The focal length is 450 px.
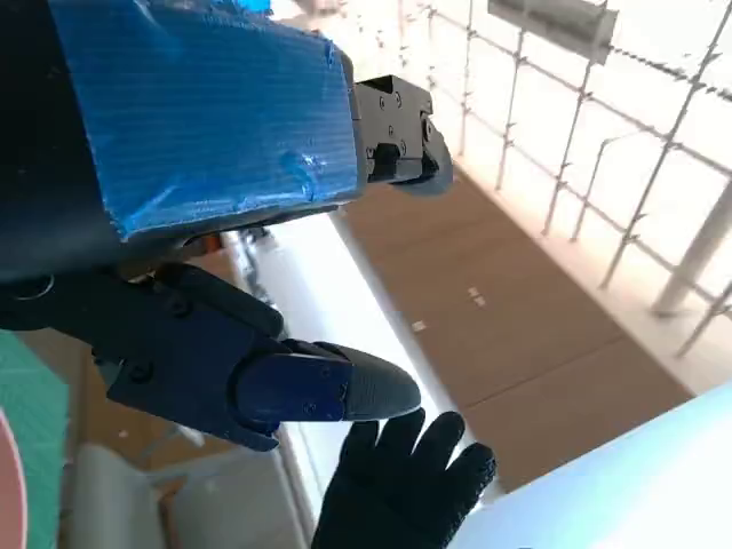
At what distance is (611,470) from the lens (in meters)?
0.955

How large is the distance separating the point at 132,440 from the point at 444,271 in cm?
168.8

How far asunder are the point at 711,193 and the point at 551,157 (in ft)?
3.305

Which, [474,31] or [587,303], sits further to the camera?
[474,31]

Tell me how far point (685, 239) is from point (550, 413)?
4.449 feet

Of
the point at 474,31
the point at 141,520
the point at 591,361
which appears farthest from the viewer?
the point at 474,31

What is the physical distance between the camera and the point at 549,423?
1855 mm

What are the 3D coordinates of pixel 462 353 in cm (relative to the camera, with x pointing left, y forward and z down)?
(-46.5, 212.9, 36.4)

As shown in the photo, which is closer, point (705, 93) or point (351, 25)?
point (705, 93)

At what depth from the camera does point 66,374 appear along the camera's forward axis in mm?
1847

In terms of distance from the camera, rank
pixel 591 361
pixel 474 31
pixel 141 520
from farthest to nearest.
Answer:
pixel 474 31, pixel 591 361, pixel 141 520

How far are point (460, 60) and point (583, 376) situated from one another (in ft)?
8.924

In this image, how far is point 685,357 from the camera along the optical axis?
7.146 ft

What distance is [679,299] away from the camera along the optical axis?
7.655ft

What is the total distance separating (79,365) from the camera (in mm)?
1985

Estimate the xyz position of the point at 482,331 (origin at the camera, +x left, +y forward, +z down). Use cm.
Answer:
(-57.6, 219.9, 26.4)

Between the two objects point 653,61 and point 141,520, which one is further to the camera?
point 653,61

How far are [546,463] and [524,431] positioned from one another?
143 mm

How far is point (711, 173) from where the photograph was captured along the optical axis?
7.369ft

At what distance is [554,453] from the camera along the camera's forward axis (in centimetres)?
177.3

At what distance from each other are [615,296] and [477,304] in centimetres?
86.8

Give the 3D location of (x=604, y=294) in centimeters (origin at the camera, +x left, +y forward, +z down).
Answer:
(-137.2, 255.0, 9.8)

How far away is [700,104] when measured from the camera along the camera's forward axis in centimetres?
219.1
